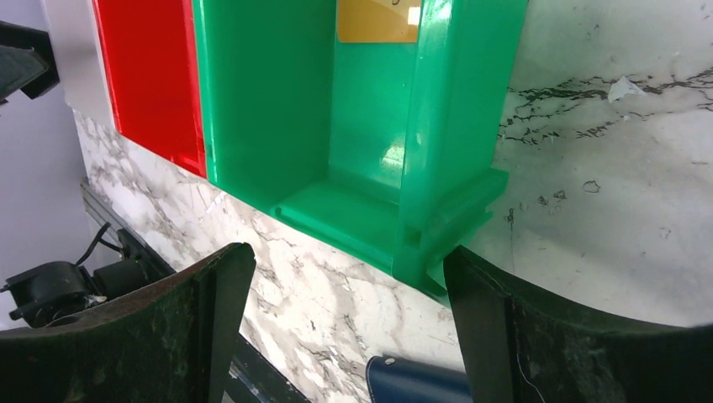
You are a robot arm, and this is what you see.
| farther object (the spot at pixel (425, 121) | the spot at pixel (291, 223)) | the spot at pixel (291, 223) |
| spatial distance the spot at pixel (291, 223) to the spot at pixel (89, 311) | 121 millimetres |
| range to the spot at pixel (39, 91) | 323 millimetres |
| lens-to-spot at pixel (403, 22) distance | 175 millimetres |
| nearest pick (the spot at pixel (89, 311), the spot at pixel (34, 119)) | the spot at pixel (89, 311) |
